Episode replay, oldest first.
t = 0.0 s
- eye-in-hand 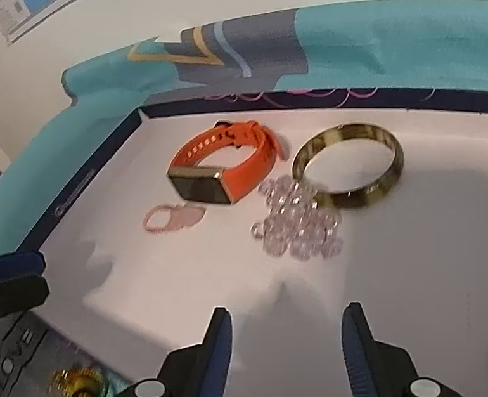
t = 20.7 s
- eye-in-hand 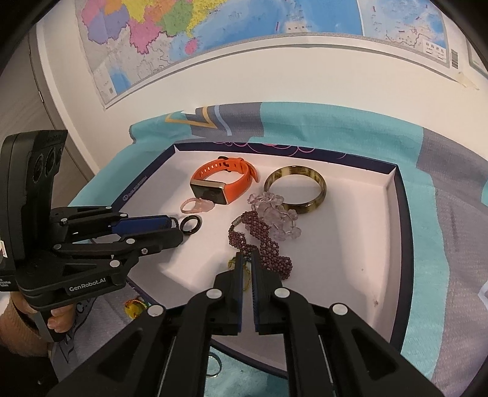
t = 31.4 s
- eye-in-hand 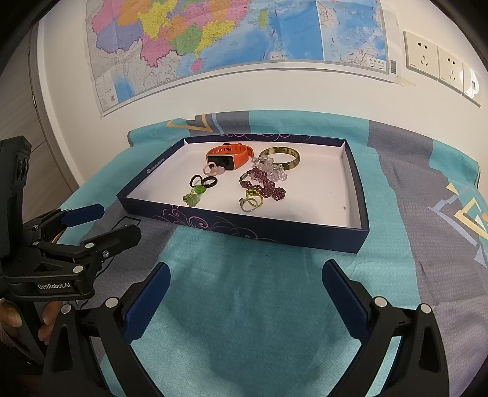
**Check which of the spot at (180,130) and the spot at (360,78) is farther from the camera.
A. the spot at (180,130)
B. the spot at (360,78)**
A

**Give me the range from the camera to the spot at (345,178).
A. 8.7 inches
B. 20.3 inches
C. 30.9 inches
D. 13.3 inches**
A

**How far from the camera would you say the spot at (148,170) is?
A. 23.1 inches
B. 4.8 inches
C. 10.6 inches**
C

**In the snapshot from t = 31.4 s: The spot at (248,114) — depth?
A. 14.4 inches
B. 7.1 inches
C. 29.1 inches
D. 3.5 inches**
A

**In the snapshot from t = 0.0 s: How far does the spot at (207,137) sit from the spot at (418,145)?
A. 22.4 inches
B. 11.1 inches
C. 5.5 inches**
C

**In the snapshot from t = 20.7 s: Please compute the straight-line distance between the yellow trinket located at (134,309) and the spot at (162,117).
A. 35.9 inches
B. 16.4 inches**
B

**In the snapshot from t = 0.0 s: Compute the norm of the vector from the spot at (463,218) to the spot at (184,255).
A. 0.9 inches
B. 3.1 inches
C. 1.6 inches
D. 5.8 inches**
D

